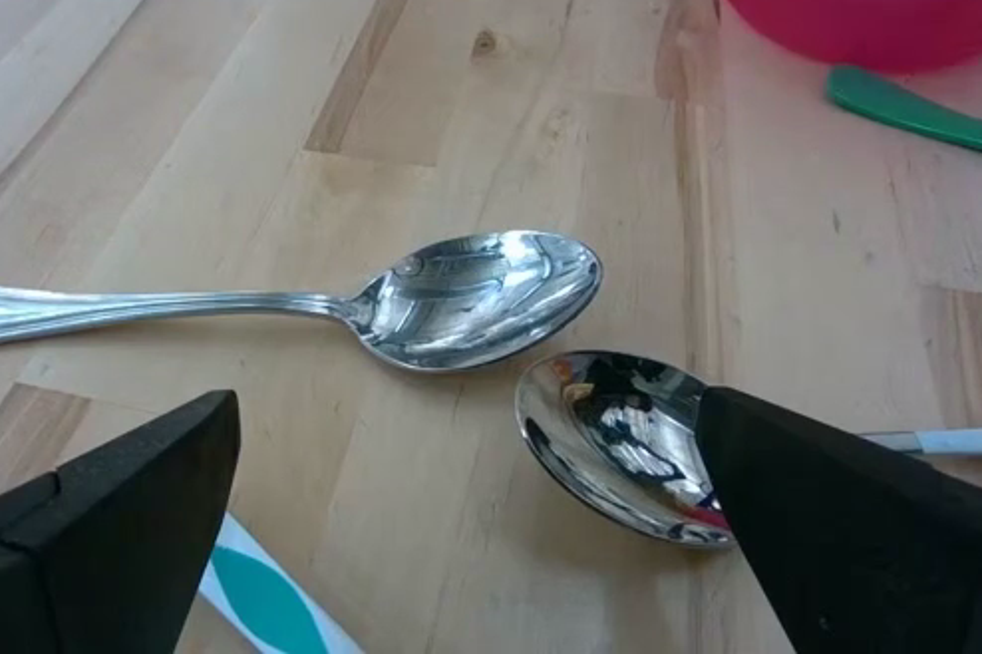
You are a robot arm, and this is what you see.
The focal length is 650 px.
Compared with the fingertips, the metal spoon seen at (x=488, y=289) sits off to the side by 0.8 centimetres right.
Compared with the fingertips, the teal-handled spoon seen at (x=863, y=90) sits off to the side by 13.6 centimetres right.
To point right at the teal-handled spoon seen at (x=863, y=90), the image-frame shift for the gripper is up.
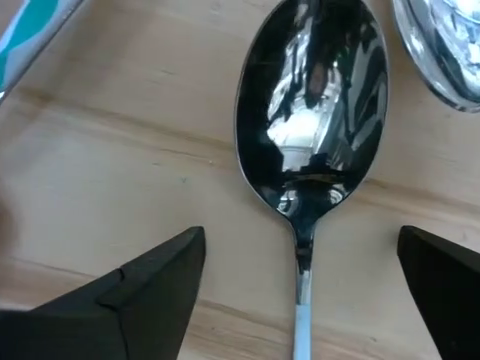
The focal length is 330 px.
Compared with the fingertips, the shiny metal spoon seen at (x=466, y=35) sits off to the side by 3.7 centimetres right.
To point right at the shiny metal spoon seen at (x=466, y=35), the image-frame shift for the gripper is up.
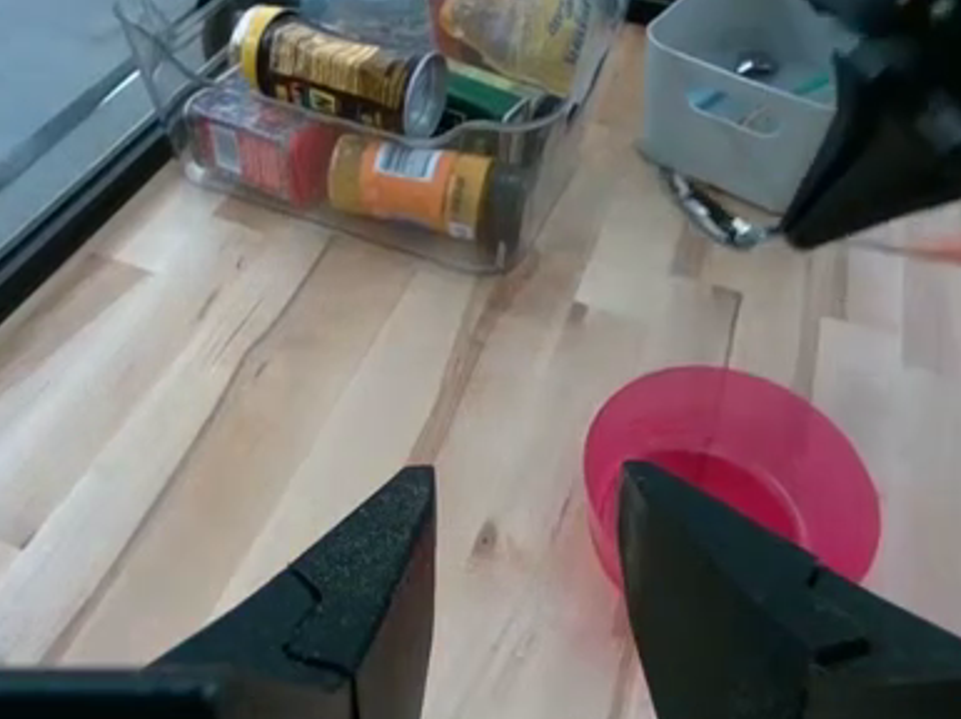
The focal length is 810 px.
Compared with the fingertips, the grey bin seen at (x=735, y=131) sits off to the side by 15.1 centimetres right.
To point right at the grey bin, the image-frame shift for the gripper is up.
